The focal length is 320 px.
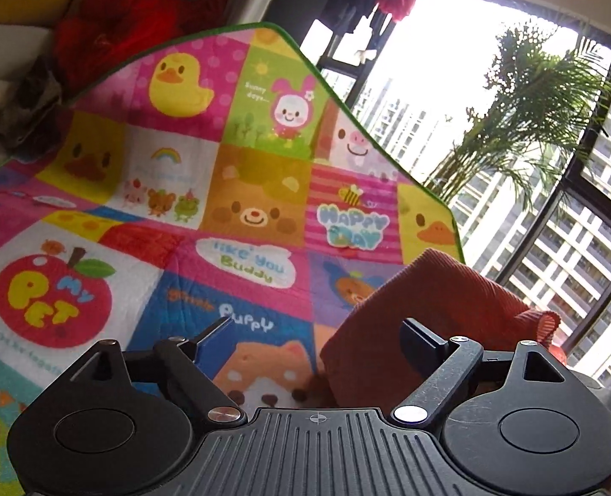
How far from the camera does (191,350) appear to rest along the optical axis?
0.340 ft

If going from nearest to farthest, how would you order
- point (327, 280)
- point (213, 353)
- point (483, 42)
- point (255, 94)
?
point (213, 353) → point (327, 280) → point (255, 94) → point (483, 42)

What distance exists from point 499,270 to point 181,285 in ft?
6.951

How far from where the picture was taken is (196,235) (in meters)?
0.508

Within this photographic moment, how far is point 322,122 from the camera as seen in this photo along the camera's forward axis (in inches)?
24.61

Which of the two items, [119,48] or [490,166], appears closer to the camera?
[119,48]

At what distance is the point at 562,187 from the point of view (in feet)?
4.773

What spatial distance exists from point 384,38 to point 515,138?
1.620m

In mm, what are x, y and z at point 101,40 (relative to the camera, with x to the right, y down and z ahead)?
(-611, -607, 635)

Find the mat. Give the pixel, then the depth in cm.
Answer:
(147,204), 55.5 cm

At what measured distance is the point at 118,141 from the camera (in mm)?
515

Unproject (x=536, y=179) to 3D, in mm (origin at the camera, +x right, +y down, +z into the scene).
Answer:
(1426, -428, 1550)

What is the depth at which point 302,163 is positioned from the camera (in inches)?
24.80

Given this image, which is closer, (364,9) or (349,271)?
(349,271)

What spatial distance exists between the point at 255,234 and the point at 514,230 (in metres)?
1.927

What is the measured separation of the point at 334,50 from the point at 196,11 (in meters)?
2.496

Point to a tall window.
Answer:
(549, 221)

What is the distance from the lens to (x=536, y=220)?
1595 mm

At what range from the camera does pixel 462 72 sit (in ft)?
6.287

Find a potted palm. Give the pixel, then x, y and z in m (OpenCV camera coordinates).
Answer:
(528, 107), at (1.291, -0.828, 1.374)
